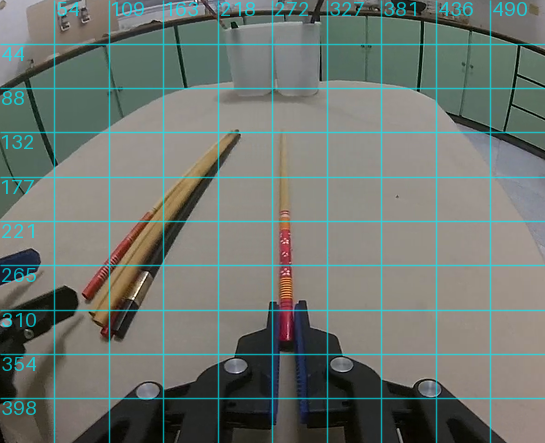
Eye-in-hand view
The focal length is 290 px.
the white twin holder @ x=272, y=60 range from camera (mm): 399
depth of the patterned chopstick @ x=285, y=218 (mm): 180
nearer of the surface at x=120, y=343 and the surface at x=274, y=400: surface at x=274, y=400
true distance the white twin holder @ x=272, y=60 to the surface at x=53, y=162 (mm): 1328
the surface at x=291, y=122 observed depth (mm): 326
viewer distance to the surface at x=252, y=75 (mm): 419
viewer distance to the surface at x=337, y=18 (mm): 1909
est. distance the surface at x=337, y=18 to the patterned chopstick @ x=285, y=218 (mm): 2487
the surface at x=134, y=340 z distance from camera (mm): 123
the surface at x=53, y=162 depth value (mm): 1115
